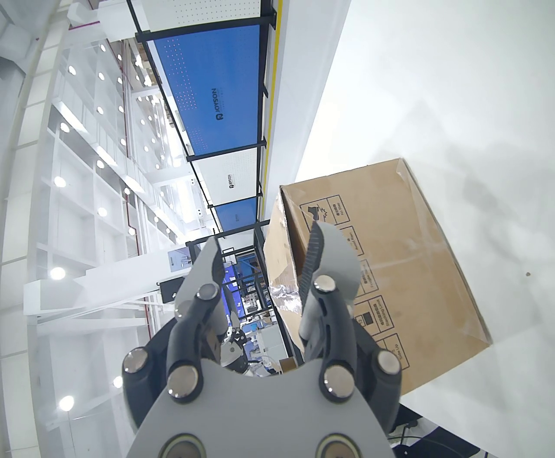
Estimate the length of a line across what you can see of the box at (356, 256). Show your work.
Real size ~ 22.8 cm
Edge pixels: (315, 178), (423, 384)
Size in the image = sqrt((423 - 315)**2 + (384 - 178)**2) = 233 px
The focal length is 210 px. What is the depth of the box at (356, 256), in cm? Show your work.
Depth = focal length * real size / size in the image = 210 * 22.8 / 233 = 20.5 cm
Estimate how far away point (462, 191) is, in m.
0.20
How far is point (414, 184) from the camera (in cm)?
24.2
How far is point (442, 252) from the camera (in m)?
0.23
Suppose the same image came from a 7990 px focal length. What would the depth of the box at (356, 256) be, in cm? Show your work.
Depth = focal length * real size / size in the image = 7990 * 22.8 / 233 = 781.9 cm
